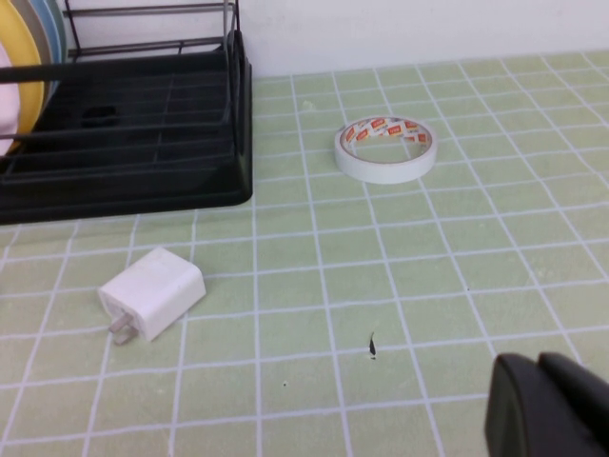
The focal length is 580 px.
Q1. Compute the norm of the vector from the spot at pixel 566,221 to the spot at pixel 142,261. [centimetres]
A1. 32.4 centimetres.

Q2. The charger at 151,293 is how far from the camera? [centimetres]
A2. 37.4 centimetres.

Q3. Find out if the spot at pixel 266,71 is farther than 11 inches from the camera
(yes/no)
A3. Yes.

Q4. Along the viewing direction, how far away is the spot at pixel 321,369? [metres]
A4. 0.358 metres.

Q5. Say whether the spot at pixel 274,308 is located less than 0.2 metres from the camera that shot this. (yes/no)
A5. No.

